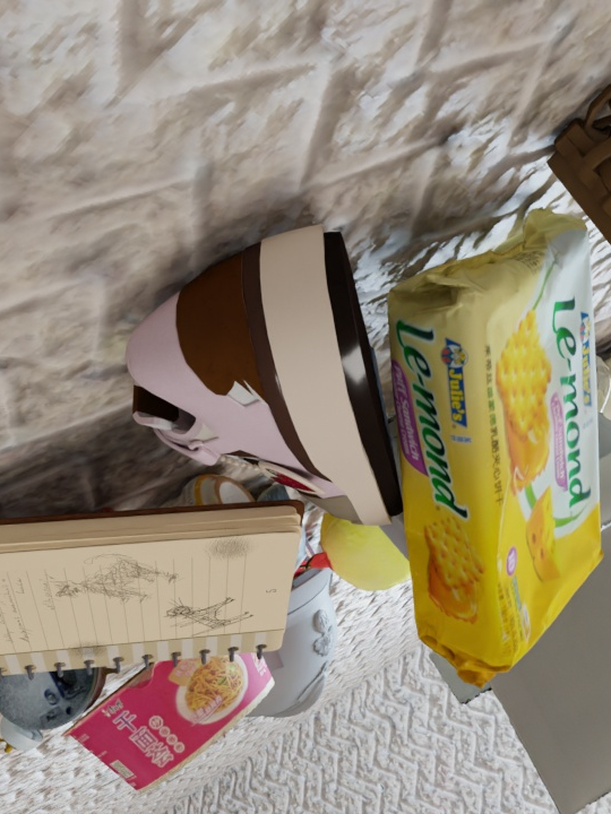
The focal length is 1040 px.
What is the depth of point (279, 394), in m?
0.507
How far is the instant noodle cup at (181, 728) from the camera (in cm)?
83.3
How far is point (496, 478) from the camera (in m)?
0.549
